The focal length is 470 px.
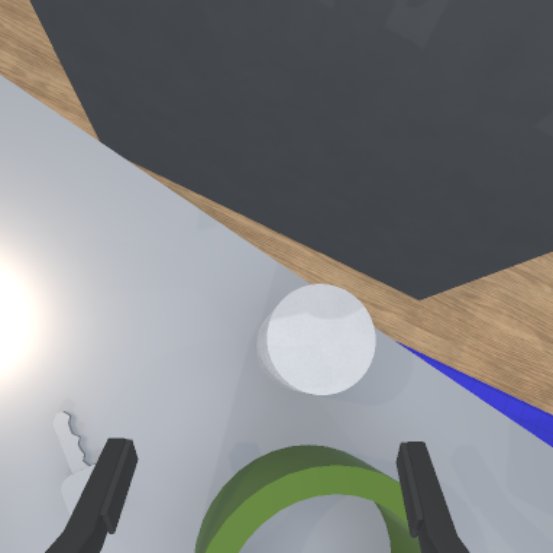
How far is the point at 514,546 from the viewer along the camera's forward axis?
0.664 ft

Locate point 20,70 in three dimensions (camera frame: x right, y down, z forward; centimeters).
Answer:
(-56.9, -45.7, 109.9)

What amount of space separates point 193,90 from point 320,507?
2.093 ft

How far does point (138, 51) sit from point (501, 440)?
0.667m

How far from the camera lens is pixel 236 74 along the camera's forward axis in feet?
2.029

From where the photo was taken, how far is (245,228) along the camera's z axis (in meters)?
1.088

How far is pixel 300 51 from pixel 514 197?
0.320m

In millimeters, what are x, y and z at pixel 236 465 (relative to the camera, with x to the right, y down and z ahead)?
(-17, 81, 195)

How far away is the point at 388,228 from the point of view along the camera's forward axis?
0.825 m

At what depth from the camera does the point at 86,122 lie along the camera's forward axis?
3.584ft

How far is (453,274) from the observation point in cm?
88.3

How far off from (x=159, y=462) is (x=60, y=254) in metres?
0.099

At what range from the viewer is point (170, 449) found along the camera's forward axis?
0.193m

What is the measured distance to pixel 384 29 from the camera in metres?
0.454
